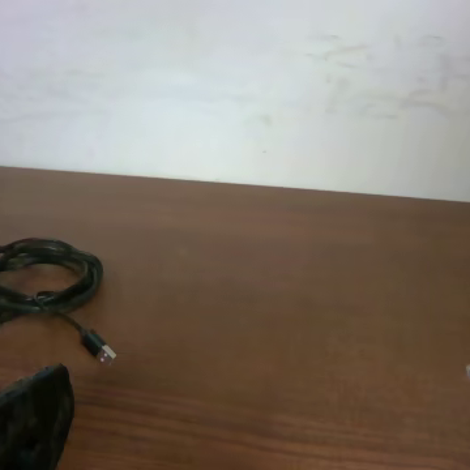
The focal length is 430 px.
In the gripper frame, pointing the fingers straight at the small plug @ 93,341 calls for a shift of 14.9 centimeters to the left and 14.6 centimeters down.
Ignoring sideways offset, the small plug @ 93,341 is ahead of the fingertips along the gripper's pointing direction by 19.6 centimeters.
